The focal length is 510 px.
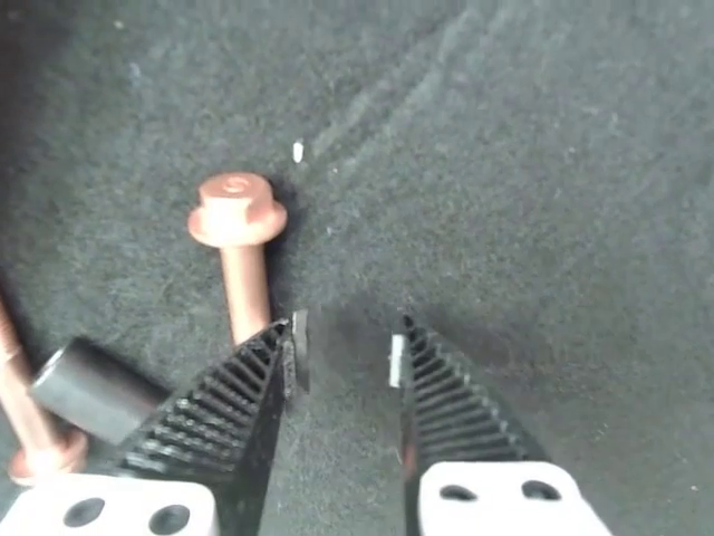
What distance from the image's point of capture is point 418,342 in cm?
11.3

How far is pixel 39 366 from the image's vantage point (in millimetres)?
148

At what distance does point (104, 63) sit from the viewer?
0.108m

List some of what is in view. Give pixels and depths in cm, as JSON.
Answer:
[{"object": "black sleeve", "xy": [89, 392], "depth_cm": 14.0}, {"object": "loose copper bolt", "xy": [240, 251], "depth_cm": 12.1}]

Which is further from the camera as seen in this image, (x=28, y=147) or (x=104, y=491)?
(x=28, y=147)

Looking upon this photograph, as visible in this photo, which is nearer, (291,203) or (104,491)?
(104,491)

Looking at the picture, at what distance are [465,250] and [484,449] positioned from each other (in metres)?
0.056

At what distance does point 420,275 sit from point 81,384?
97 mm

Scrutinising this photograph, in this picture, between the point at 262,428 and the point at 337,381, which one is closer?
the point at 262,428

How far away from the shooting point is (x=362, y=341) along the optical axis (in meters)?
0.143

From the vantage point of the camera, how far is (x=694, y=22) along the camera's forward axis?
10.4cm

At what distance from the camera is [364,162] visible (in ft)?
0.387

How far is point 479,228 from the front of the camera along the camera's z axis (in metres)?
0.126

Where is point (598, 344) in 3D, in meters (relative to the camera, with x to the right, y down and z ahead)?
(0.071, 0.024, 0.143)

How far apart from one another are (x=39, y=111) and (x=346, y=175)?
0.069 meters

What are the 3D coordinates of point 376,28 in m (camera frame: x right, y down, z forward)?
(0.006, -0.047, 0.104)

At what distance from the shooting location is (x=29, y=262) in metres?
0.131
